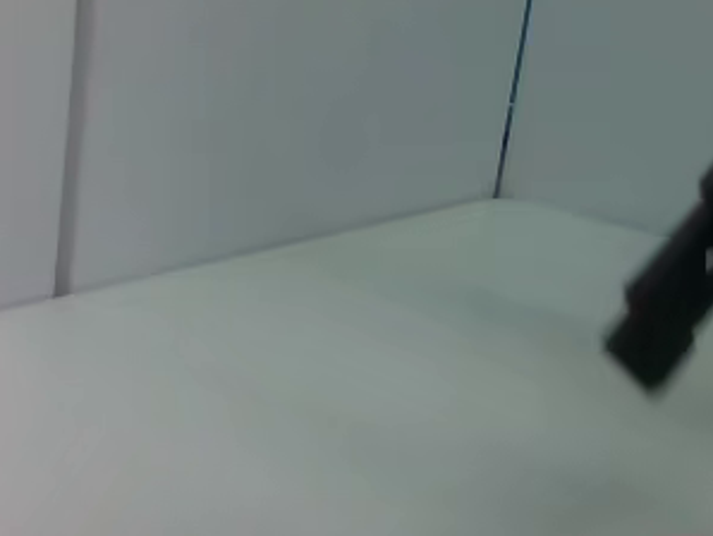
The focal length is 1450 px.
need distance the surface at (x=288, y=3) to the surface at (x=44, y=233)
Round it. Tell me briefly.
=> Roughly 0.16 metres.
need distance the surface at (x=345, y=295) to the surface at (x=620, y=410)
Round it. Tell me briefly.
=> Roughly 0.15 metres.
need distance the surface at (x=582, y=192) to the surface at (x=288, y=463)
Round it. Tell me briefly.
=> Roughly 0.44 metres.
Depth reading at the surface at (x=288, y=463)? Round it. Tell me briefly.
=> Estimated at 0.48 metres.
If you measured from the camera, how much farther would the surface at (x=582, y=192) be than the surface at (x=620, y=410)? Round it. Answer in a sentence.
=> It's 0.30 metres deeper.
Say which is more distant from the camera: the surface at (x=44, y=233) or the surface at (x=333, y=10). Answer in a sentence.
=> The surface at (x=333, y=10) lies farther out.
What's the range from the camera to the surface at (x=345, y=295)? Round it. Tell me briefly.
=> 0.67 metres from the camera.
